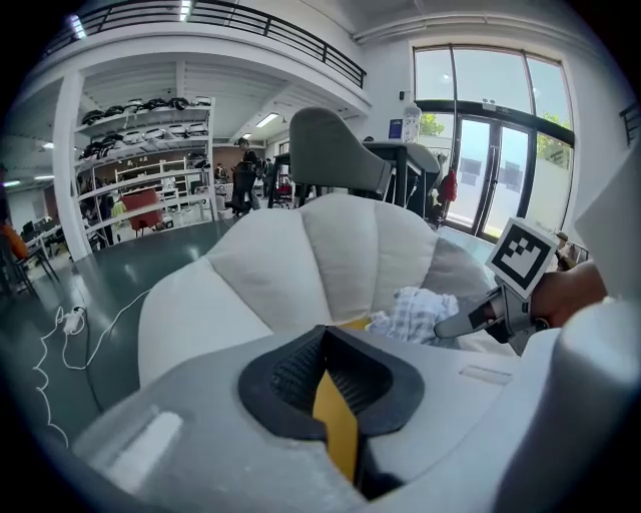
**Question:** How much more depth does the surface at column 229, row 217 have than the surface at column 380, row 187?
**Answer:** 150.9 cm

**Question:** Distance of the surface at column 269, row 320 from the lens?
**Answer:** 27.2 cm

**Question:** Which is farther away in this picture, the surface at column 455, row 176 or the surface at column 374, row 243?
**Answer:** the surface at column 455, row 176

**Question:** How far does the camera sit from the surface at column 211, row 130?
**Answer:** 131.8 cm

